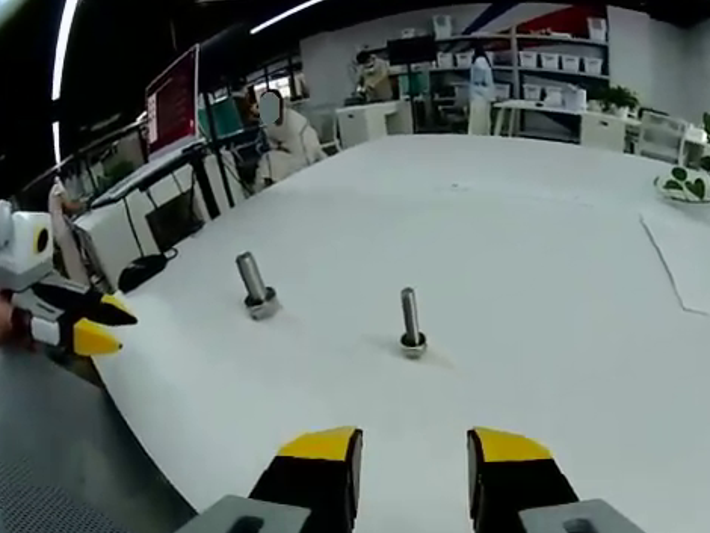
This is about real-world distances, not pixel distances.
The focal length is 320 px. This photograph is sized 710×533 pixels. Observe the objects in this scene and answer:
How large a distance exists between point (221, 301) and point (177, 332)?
2.76 inches

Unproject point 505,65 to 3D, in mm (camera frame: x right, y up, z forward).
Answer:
(2153, 3183, 3821)

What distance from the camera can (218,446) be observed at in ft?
0.66

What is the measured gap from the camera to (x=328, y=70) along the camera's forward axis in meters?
5.36

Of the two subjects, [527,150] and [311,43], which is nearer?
[527,150]

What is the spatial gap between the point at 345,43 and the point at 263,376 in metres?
6.37

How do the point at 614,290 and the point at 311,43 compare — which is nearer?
the point at 614,290

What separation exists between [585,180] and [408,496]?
2.134 feet

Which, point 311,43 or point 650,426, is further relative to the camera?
point 311,43

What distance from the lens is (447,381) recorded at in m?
0.21

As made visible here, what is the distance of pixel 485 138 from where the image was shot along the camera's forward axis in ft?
3.04

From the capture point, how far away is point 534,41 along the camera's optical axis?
3.35 metres

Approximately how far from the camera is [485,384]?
20.3 cm

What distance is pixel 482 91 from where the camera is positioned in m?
3.58

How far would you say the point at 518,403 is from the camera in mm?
181

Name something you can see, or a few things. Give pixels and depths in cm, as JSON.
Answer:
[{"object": "thin stud", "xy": [411, 322], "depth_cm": 22.8}, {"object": "thick stud", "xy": [256, 284], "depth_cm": 31.6}]

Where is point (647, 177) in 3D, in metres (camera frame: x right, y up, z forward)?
(0.688, 0.241, 0.508)

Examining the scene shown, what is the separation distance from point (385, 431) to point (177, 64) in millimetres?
913
